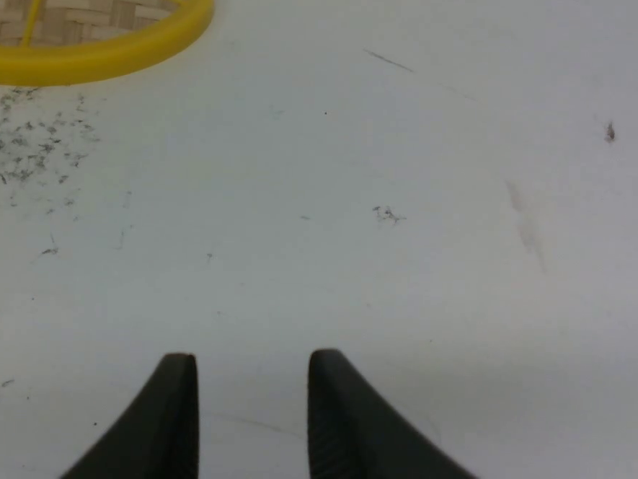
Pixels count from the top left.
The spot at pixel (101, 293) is 0.000 metres above the tabletop.
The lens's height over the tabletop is 0.219 metres.
